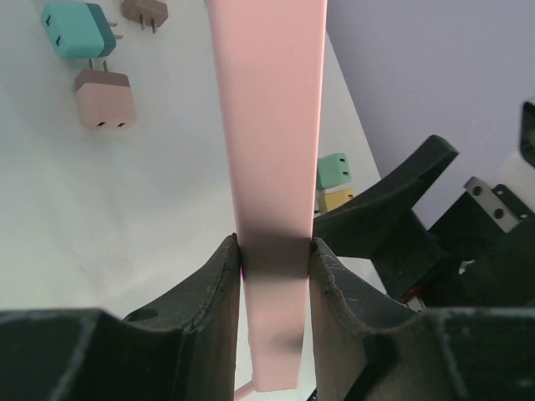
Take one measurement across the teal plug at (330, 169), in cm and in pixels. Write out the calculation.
Real size ≈ 4.2 cm
Endpoints: (327, 156), (335, 186)
Apparent size = √((335 - 327)² + (186 - 156)²) = 31 px
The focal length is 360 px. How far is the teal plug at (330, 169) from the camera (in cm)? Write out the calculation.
Distance from the camera = focal length · real size / apparent size = 360 · 4.2 / 31 = 48.8 cm
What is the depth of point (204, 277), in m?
0.10
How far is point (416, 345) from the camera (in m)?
0.04
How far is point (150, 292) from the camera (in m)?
0.33
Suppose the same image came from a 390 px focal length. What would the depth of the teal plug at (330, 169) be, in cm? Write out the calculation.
Distance from the camera = focal length · real size / apparent size = 390 · 4.2 / 31 = 52.8 cm
